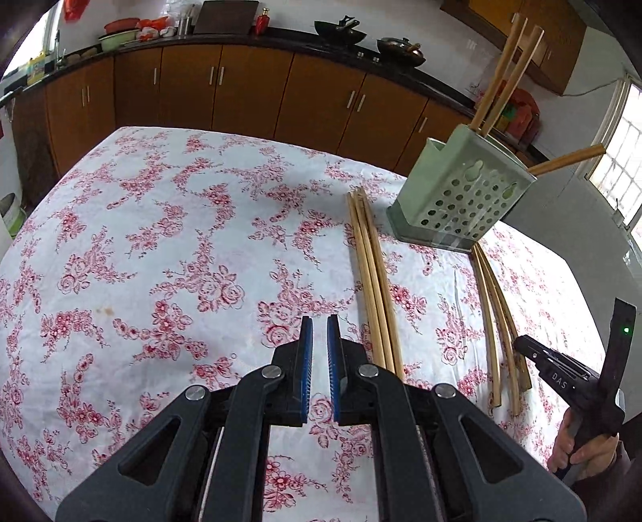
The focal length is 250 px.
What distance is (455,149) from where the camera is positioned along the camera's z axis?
17.8cm

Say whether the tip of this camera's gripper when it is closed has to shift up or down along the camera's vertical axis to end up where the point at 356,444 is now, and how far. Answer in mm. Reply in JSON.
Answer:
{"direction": "down", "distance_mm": 81}

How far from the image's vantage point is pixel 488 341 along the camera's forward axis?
8.14 inches

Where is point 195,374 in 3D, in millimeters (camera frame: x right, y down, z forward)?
(-76, 69, 125)

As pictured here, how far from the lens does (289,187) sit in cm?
26.3

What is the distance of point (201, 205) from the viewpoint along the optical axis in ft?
0.698

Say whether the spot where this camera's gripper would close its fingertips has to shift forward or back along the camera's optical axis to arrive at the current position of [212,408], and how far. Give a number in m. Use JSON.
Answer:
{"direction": "back", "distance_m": 0.070}

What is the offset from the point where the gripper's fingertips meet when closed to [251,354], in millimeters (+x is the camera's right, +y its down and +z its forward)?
(-43, 25, 15)

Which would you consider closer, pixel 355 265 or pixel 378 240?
pixel 355 265

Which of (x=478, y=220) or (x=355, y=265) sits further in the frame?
(x=478, y=220)

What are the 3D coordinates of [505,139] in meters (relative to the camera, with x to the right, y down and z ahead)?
(1.244, -0.814, 1.162)

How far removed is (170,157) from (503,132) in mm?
2178

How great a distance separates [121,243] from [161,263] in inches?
1.88

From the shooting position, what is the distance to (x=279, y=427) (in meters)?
0.121

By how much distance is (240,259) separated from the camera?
0.619ft

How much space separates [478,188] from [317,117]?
48.32 inches

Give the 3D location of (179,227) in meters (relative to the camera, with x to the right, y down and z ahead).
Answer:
(-0.123, -0.030, 0.190)

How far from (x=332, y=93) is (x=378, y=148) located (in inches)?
17.05

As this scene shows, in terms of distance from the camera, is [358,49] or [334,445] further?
[358,49]

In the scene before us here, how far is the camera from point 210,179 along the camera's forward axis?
239 mm

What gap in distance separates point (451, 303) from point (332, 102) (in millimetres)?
1262

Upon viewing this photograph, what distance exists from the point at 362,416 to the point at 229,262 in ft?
0.506

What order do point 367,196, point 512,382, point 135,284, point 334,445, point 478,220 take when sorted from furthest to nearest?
point 367,196, point 478,220, point 512,382, point 135,284, point 334,445

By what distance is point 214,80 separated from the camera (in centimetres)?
97.2

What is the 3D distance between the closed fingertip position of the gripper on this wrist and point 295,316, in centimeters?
4.6

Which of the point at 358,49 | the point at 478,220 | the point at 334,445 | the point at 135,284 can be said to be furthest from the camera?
the point at 358,49

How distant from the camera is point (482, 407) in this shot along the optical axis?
156mm
